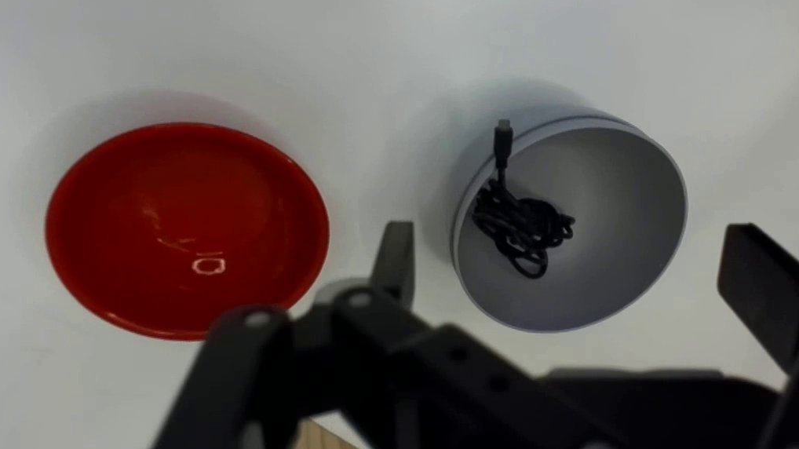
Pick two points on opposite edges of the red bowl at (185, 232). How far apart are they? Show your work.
Physical span ≈ 16.5 cm
Opposite edges: (57, 274), (312, 182)
Span in pixels = √((312 - 57)² + (274 - 182)²) = 271 px
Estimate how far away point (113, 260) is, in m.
0.381
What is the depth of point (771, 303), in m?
0.136
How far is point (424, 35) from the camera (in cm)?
39.5
